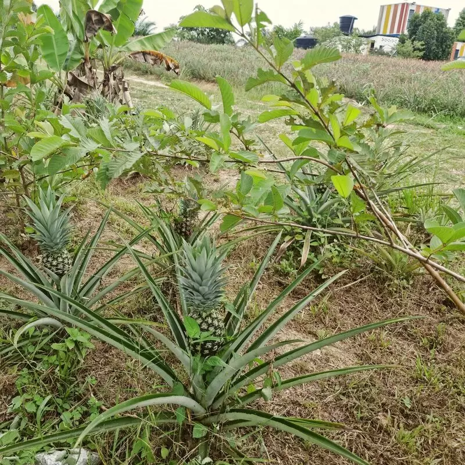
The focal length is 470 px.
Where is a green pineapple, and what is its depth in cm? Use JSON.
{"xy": [205, 290], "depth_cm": 127.2}
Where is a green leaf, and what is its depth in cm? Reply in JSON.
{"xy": [139, 405], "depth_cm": 120.4}
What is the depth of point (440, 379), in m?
1.462
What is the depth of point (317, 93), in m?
1.195
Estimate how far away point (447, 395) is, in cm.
143.8
